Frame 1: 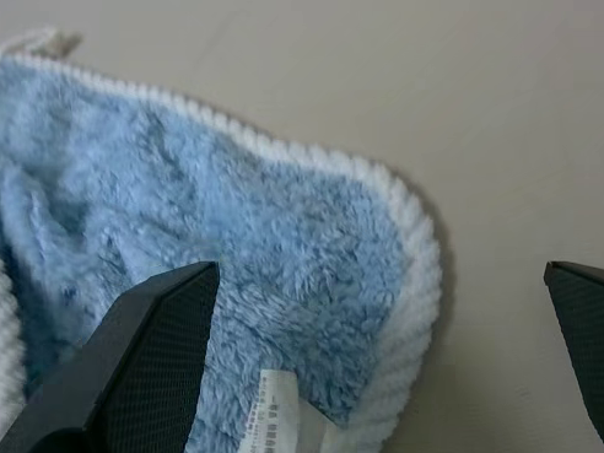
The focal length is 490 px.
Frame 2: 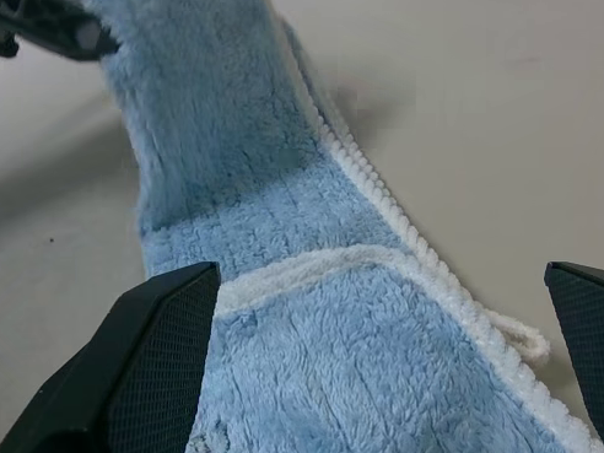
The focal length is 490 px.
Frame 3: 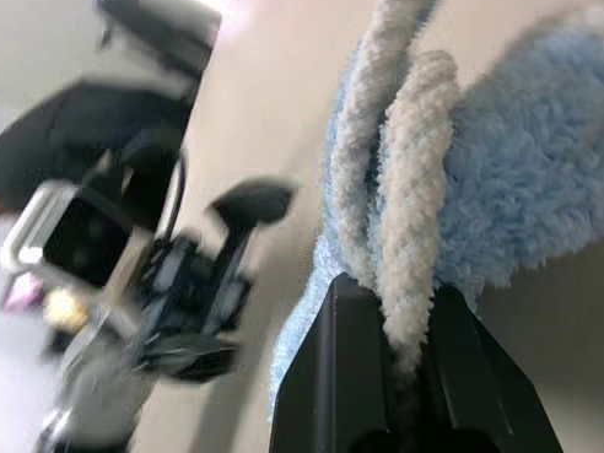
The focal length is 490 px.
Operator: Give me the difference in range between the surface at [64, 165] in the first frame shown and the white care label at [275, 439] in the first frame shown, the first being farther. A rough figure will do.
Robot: 6 cm
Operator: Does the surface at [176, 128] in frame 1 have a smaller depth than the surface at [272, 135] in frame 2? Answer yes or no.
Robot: yes
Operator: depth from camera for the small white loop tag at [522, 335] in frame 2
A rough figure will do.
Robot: 13 cm
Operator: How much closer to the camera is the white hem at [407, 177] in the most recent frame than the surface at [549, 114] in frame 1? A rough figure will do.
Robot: 5 cm
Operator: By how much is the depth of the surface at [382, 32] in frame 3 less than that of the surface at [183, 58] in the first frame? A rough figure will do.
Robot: 10 cm
